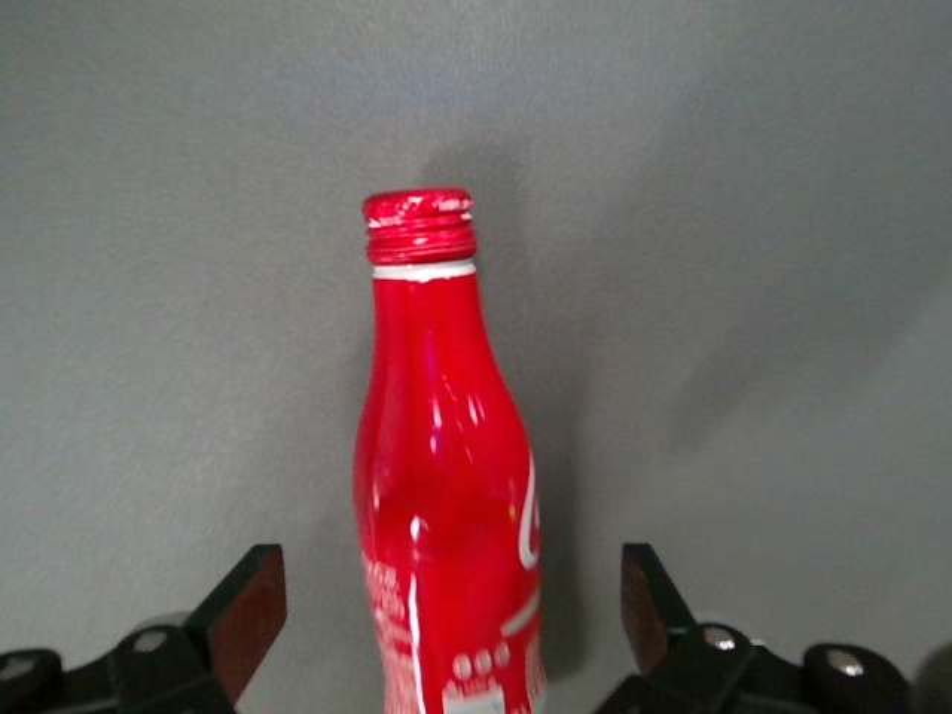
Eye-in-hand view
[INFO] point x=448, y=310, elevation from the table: 4 cm
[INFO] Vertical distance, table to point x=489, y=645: 5 cm
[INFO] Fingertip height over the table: 3 cm
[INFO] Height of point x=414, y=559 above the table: 5 cm
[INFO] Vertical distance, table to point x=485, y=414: 4 cm
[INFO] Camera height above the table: 17 cm
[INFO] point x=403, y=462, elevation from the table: 5 cm
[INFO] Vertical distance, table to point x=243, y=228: 0 cm
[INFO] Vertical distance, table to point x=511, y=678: 5 cm
